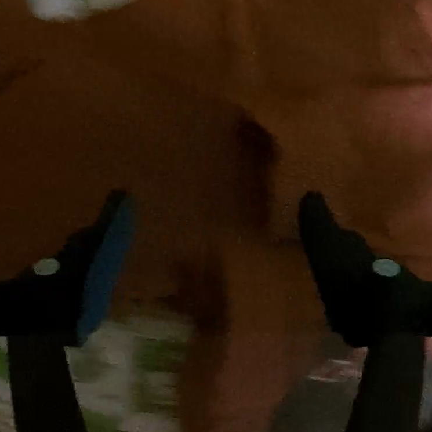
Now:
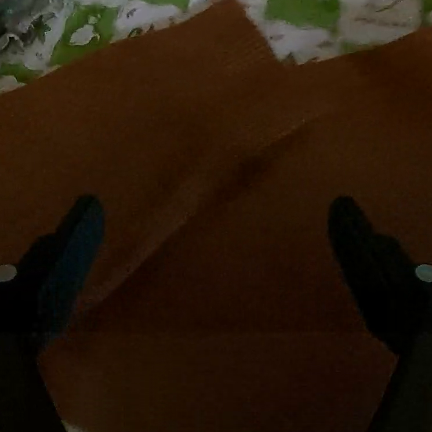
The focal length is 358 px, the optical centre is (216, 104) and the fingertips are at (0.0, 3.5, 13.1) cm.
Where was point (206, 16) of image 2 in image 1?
out of view
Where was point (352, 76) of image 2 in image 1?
[85, 32]
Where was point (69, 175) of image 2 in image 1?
out of view
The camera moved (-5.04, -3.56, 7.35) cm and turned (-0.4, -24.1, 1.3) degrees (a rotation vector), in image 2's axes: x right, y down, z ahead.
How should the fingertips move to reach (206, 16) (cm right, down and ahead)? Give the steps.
Match in image 1: out of view, so can't triangulate
Depth ≈ 17.7 cm
Right of the camera = (x - centre x) × depth / focal length = (206 - 216) × 17.7 / 358 = -0.5 cm
Down from the camera = (y - centre y) × depth / focal length = (16 - 104) × 17.7 / 358 = -4.4 cm
Offset = (right, down, depth) - fingertips = (-0.5, -4.4, 17.7) - (0.0, 3.5, 13.1) = (-0.5, -7.9, 4.6) cm
Would closing now pinch that exact spot? no
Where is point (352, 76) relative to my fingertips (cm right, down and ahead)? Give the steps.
Match in image 1: (85, 32)
Lens distortion: too large to triangulate
Depth ≈ 14.4 cm
Right of the camera ≈ 5.8 cm
Down from the camera ≈ -1.2 cm
Offset = (right, down, depth) - fingertips = (5.8, -1.2, 14.4) - (0.0, 3.5, 13.1) = (5.8, -4.7, 1.3) cm
Would closing now pinch that exact spot? no
